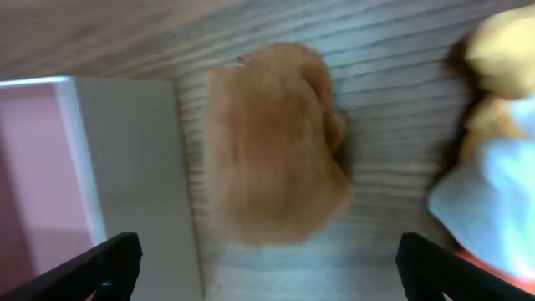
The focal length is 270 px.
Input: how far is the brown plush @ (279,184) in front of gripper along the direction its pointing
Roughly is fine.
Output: Roughly 3 cm ahead of the tips.
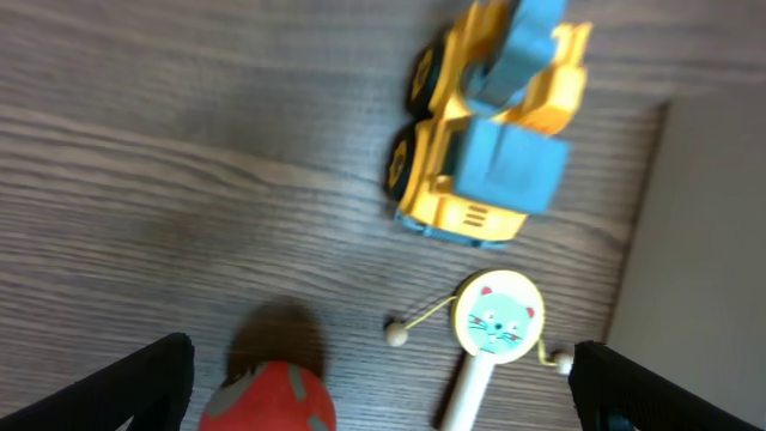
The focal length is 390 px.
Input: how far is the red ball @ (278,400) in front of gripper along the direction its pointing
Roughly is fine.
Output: Roughly 4 cm ahead of the tips.
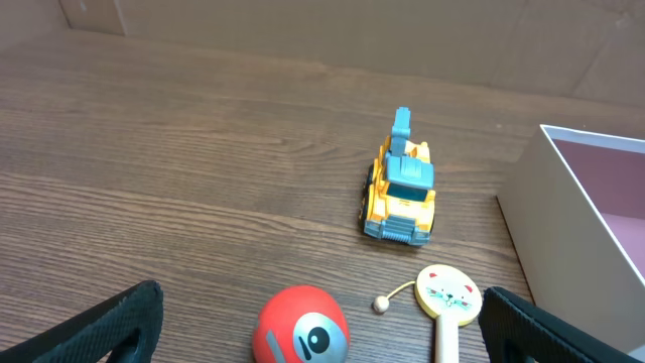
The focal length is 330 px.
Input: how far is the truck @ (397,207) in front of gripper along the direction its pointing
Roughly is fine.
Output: Roughly 16 cm ahead of the tips.
